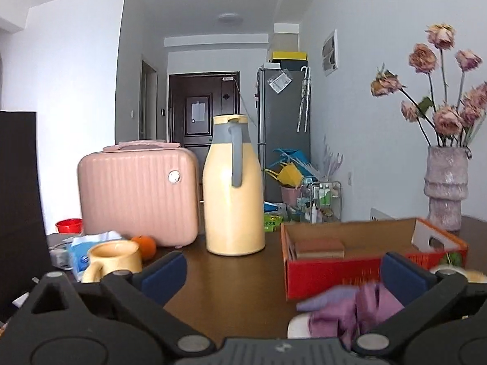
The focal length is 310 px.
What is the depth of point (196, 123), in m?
4.774
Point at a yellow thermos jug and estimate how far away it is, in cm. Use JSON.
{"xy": [233, 199], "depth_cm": 65.1}
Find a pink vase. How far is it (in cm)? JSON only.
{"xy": [447, 171], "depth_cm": 76.3}
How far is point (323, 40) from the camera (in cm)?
265.7
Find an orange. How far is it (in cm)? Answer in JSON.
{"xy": [146, 243], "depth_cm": 61.2}
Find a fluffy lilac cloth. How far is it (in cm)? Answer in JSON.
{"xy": [344, 319], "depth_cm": 31.9}
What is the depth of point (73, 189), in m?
2.517
